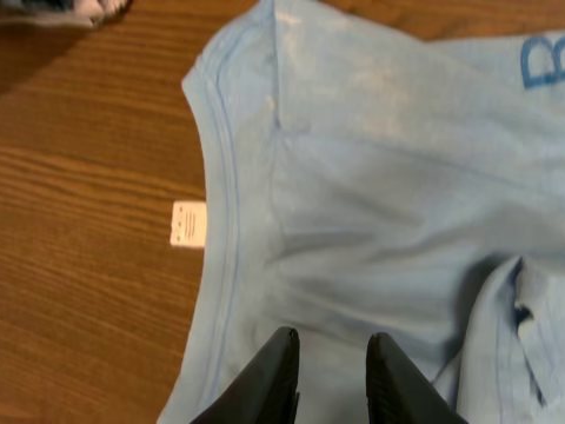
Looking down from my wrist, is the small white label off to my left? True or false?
True.

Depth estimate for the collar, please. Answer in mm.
219

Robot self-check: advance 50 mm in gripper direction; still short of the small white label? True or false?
True.

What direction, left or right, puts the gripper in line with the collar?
left

